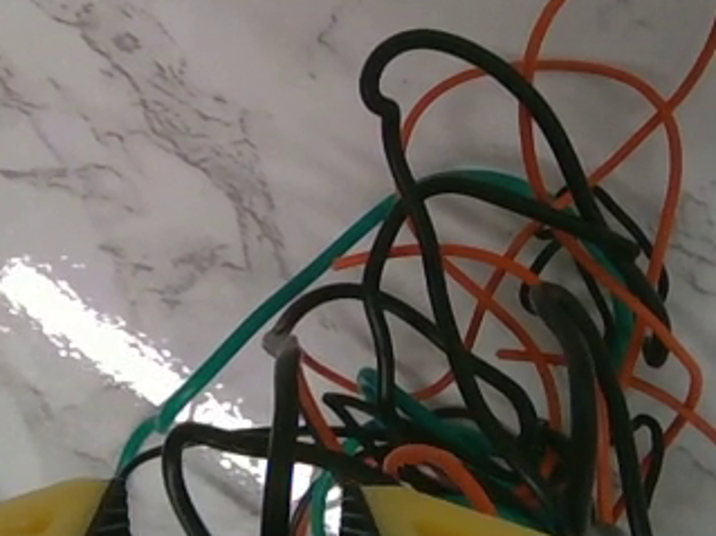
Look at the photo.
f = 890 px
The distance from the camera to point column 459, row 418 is 18 cm.
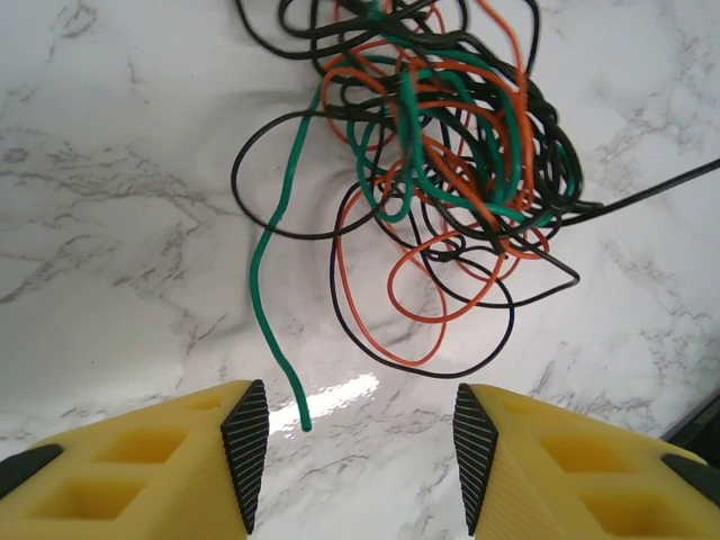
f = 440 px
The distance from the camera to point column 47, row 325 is 13 cm.
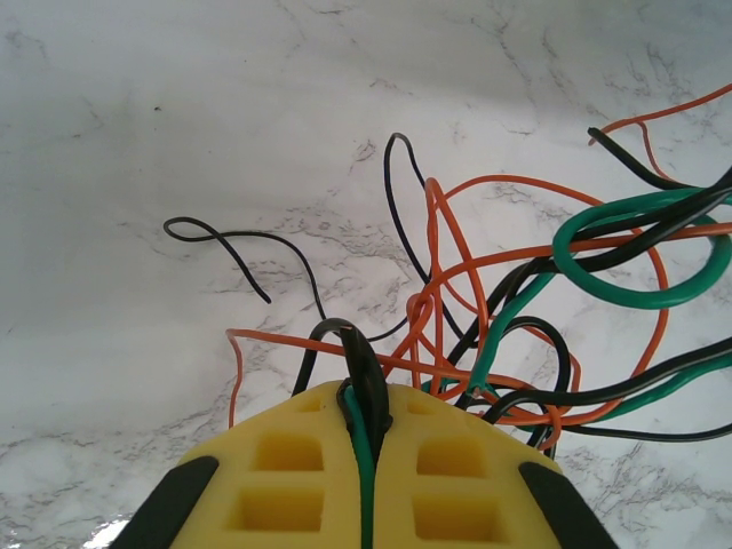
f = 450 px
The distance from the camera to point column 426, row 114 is 24 cm.
